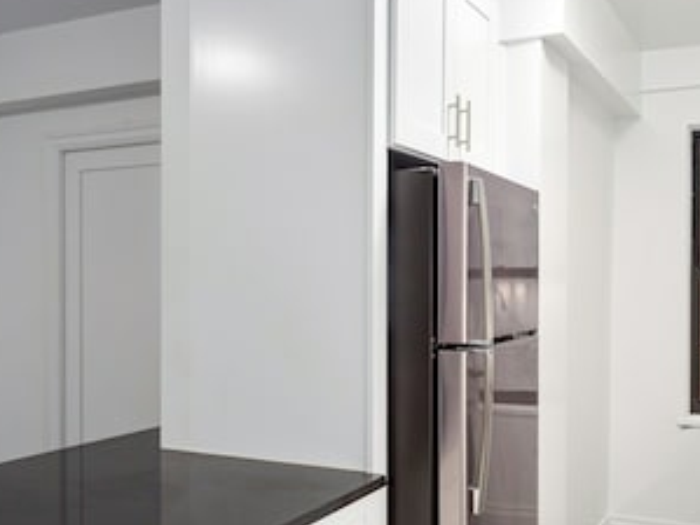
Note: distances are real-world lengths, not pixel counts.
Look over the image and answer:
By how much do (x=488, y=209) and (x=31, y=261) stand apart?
2718 mm

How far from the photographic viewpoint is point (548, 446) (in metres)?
2.76

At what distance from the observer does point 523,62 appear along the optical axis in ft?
8.95

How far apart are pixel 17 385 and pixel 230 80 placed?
2.46 meters

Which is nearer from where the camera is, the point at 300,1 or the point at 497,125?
the point at 300,1

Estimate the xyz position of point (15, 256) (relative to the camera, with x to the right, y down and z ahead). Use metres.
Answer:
(-1.62, -0.02, 3.98)

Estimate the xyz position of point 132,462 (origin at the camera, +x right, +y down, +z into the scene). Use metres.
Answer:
(-0.57, 0.53, 2.08)

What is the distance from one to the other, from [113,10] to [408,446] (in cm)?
246

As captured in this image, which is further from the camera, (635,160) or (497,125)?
(635,160)

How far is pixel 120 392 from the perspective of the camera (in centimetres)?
374

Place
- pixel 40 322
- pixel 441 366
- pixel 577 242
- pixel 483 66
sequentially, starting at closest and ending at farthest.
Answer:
pixel 441 366, pixel 483 66, pixel 577 242, pixel 40 322

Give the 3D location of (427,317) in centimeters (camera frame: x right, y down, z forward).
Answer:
(19, 14, 187)

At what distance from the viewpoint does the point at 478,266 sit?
1931 millimetres

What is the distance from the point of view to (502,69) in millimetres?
2700

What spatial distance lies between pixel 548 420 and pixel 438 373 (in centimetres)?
109

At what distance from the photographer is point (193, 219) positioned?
2209 mm

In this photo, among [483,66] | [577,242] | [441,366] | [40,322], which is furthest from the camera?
[40,322]

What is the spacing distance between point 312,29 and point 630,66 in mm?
2143

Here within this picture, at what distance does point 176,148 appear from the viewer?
2.26 meters

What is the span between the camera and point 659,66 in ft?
12.4

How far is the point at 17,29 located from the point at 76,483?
253 centimetres

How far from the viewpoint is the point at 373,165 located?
1918 millimetres

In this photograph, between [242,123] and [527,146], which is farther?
[527,146]
